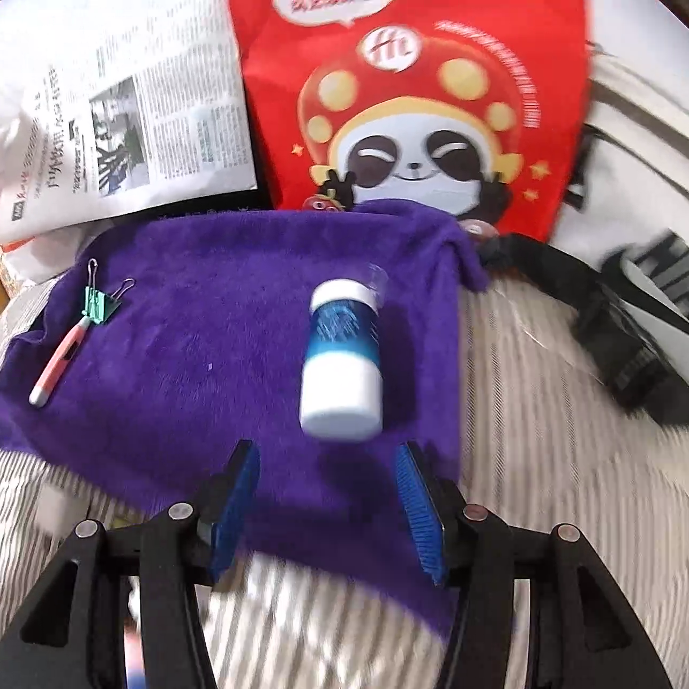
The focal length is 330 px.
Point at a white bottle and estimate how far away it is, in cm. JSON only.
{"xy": [343, 383], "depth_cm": 13.7}
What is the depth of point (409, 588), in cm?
11.3
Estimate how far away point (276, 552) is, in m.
0.130
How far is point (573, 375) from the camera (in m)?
0.166
